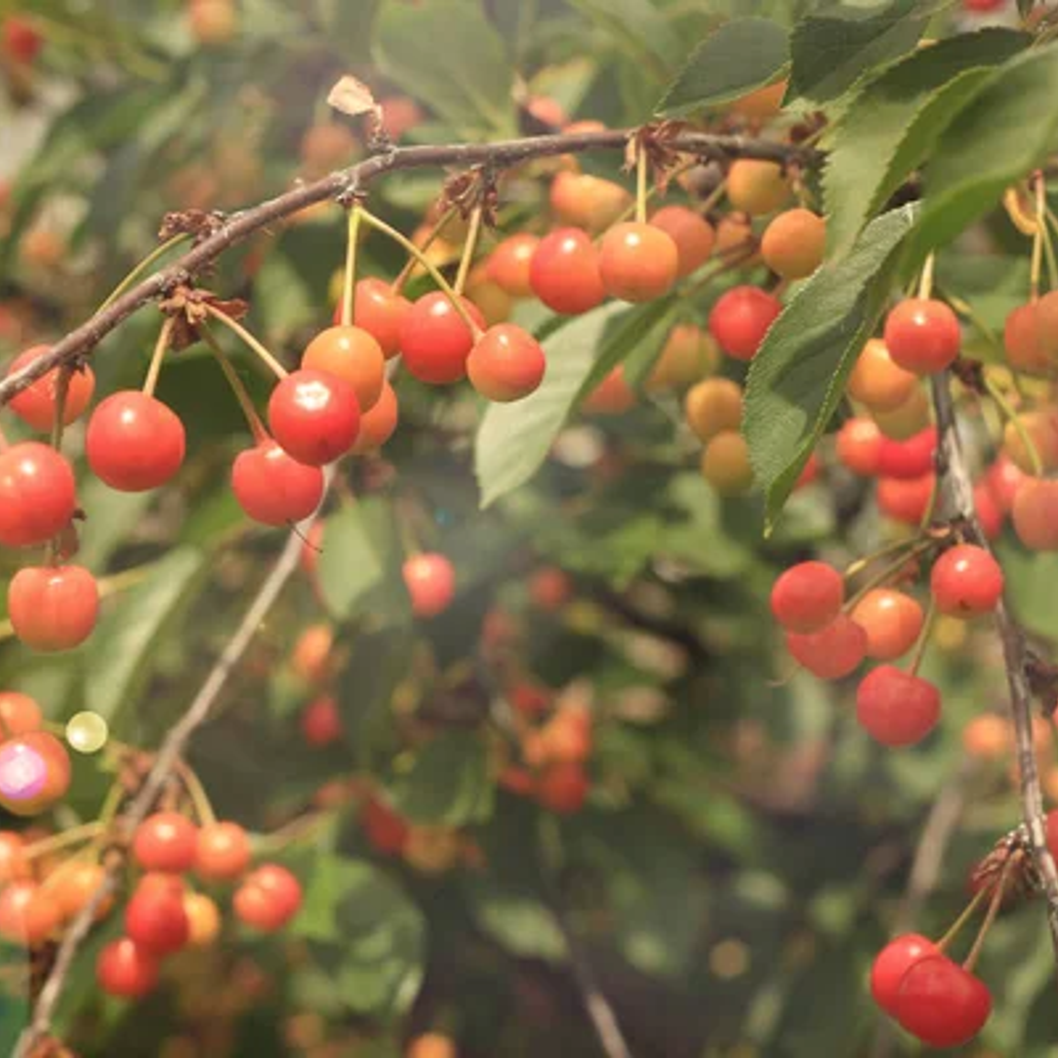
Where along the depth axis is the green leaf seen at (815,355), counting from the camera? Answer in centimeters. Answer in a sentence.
From where the picture was taken, the green leaf seen at (815,355) is about 35.4 cm away.
